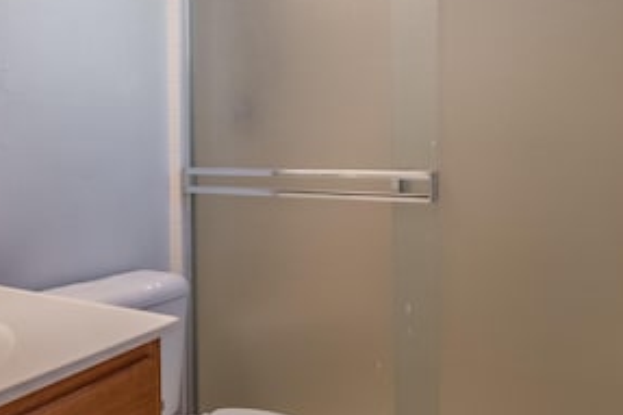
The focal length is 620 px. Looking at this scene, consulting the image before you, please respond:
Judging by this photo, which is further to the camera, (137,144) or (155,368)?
(137,144)

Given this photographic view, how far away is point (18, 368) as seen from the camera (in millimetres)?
725

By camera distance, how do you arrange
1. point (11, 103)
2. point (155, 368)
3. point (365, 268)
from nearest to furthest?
point (155, 368) → point (11, 103) → point (365, 268)

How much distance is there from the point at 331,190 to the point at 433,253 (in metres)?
0.32

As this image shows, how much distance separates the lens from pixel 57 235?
144 cm

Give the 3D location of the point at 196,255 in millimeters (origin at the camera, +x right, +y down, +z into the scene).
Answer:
(-385, 156, 2021)

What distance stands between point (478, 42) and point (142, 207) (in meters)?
1.01

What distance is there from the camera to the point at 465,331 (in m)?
1.75

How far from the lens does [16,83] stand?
129 centimetres

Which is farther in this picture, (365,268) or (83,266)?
(365,268)

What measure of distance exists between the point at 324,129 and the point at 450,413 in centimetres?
82

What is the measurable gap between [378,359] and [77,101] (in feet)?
3.57

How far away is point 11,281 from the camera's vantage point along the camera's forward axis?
4.32 feet

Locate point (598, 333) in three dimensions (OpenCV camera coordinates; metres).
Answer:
(0.62, 0.28, 1.65)

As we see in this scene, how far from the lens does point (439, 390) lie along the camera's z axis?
5.87 ft

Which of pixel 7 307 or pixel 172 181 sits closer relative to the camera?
pixel 7 307

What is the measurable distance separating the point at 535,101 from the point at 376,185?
0.43 meters

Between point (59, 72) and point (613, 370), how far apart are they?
1.46 meters

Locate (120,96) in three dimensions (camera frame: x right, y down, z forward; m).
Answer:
(-0.54, -0.31, 1.67)

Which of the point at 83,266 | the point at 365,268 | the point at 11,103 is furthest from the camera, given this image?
the point at 365,268

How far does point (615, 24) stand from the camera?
1559mm

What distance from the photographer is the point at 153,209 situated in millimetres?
1862

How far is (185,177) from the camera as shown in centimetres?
196
